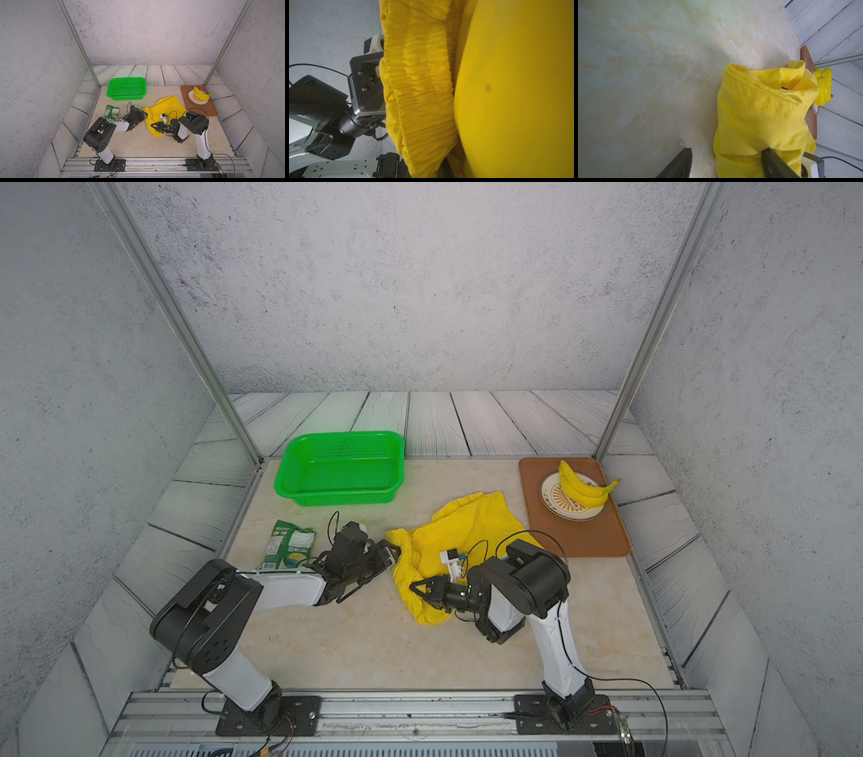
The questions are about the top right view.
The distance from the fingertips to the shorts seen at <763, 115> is 0.048m.
